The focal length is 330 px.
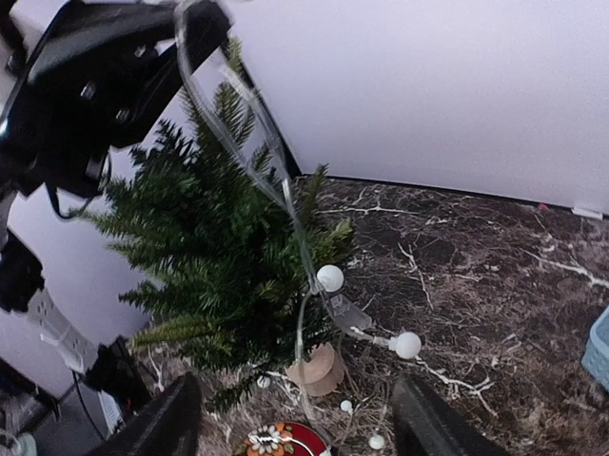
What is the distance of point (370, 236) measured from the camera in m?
0.65

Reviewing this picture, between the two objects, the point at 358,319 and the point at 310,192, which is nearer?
the point at 310,192

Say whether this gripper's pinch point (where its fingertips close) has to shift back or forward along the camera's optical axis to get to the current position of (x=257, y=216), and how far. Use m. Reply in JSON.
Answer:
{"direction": "forward", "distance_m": 0.164}

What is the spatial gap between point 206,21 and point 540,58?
518 mm

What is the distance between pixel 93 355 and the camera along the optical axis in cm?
49.3

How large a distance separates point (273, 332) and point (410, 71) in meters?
0.53

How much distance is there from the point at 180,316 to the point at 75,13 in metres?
0.23

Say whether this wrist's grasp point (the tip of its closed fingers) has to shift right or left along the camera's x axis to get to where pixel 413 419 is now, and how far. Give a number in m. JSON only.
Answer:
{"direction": "right", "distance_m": 0.030}

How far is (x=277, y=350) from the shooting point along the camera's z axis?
0.899 feet

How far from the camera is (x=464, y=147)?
0.58 m

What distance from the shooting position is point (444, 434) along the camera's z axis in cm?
5.8

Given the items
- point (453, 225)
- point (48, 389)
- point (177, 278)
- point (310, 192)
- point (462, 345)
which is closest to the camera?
point (177, 278)

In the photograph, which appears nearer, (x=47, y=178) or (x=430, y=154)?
(x=47, y=178)

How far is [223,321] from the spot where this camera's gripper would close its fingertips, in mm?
162

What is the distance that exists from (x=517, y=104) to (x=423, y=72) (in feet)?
0.59

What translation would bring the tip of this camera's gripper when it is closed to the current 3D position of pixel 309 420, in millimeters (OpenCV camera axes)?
(19, 219, 313)

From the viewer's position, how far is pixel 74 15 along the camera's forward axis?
0.319ft

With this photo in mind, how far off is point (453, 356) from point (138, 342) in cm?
38.6

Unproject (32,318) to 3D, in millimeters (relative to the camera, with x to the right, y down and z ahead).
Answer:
(-396, 136, 368)

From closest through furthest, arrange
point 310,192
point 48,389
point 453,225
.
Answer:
point 310,192
point 453,225
point 48,389

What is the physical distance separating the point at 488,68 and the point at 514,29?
0.287 ft

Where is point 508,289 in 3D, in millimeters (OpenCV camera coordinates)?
(323, 92, 417)

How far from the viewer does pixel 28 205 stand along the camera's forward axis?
0.56 meters

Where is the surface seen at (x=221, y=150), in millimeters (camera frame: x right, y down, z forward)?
(-62, -65, 261)

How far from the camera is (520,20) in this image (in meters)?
0.34

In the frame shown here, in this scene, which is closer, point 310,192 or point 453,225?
point 310,192

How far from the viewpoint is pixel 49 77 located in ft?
0.30
